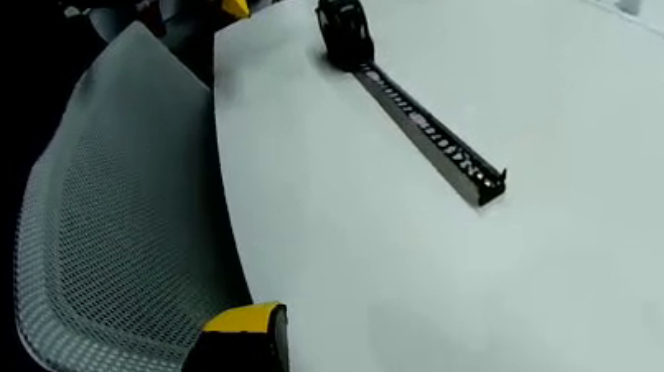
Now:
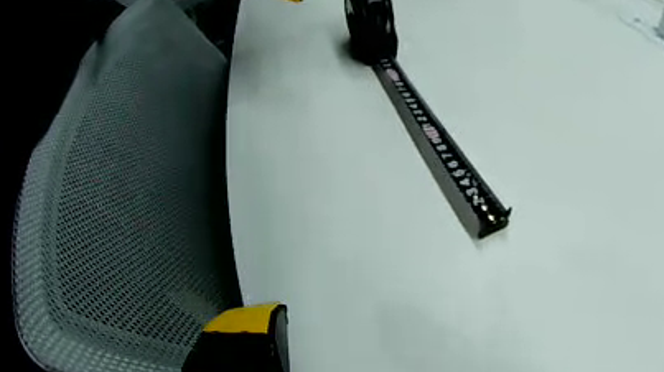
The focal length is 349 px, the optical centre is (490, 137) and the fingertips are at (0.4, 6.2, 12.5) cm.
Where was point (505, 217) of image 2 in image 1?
[501, 181]
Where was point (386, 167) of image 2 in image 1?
[378, 156]
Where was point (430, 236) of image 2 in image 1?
[427, 214]
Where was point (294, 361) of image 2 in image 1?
[295, 363]
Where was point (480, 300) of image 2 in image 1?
[481, 273]
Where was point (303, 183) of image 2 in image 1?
[299, 181]
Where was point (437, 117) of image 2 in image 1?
[421, 105]
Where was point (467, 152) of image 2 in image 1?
[454, 131]
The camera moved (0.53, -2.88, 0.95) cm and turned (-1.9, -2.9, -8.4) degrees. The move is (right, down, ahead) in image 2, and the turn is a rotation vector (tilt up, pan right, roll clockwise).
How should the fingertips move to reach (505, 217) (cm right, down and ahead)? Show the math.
In image 1: (501, 181)
Lens distortion: small
With the camera's turn undone = (501, 181) rotated by (1.9, 2.9, 8.4) degrees = (513, 172)
Parallax in y = 172 - 217 = -45 px
Pixels from centre = 172 - 137 = 35 px
Depth = (focal length * move down - pixels from centre * move ahead) / parallax = (349 * (-2.88) - 35 * 0.95) / (-45) = (-1005.12 - 33.25) / (-45) = -1038.37 / (-45) = 23.1 cm
Right of the camera = (x - centre x) * depth / focal length = (505 - 490) * 23.1 / 349 = 1.0 cm
Down from the camera = (y - centre y) * depth / focal length = (217 - 137) * 23.1 / 349 = 5.3 cm
From the fingertips = (right, down, depth) - fingertips = (1.0, 5.3, 23.1) - (0.4, 6.2, 12.5) = (0.6, -0.9, 10.6) cm
Between the fingers? no
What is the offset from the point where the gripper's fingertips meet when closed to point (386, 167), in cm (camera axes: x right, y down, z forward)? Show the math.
In image 1: (378, 156)
Lens distortion: small
With the camera's turn undone = (378, 156) rotated by (1.9, 2.9, 8.4) degrees = (396, 129)
Parallax in y = 129 - 167 = -38 px
Pixels from centre = 129 - 137 = -8 px
Depth = (focal length * move down - pixels from centre * move ahead) / parallax = (349 * (-2.88) - (-8) * 0.95) / (-38) = (-1005.12 - (-7.6)) / (-38) = -997.52 / (-38) = 26.3 cm
Right of the camera ≈ -8.1 cm
Down from the camera ≈ 2.3 cm
From the fingertips = (right, down, depth) - fingertips = (-8.1, 2.3, 26.3) - (0.4, 6.2, 12.5) = (-8.5, -3.9, 13.8) cm
Between the fingers? no
